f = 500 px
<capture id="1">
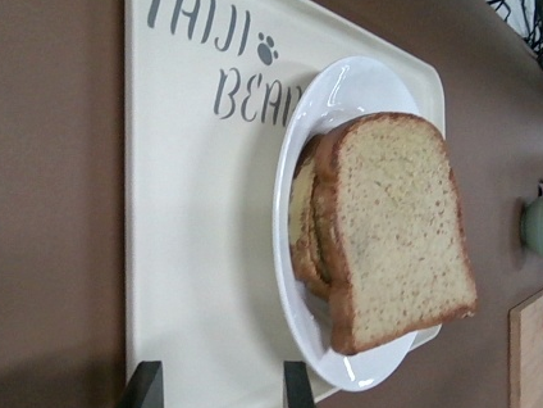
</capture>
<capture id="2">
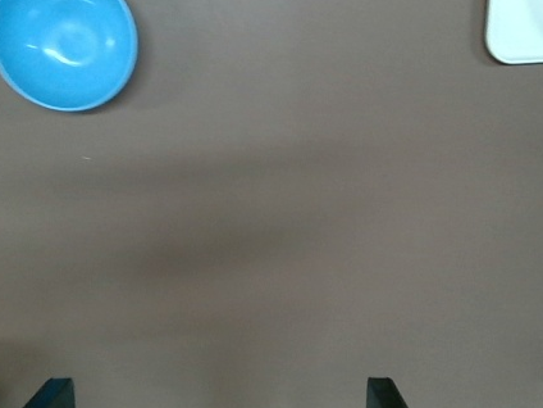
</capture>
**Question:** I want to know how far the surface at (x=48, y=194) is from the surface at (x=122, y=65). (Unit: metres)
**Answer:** roughly 0.172 meters

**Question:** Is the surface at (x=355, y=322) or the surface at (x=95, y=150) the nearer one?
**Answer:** the surface at (x=95, y=150)

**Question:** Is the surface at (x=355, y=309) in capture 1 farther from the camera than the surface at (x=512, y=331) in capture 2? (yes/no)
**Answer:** no

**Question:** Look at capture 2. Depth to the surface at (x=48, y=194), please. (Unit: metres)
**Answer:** roughly 0.545 meters

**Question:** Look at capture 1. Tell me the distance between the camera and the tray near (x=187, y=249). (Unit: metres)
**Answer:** roughly 0.255 meters

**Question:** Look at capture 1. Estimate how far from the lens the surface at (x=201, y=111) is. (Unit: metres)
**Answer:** roughly 0.263 meters

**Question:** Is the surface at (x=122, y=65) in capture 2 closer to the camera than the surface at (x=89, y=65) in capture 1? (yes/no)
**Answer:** no

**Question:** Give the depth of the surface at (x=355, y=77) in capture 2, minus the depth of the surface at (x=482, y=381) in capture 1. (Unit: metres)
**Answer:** -0.096 meters

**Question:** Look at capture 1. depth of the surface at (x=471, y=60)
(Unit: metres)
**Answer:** roughly 0.624 meters

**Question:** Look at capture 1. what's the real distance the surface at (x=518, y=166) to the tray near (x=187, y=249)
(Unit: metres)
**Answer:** roughly 0.709 meters

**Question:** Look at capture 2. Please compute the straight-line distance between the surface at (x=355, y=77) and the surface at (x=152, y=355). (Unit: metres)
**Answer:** roughly 0.419 meters

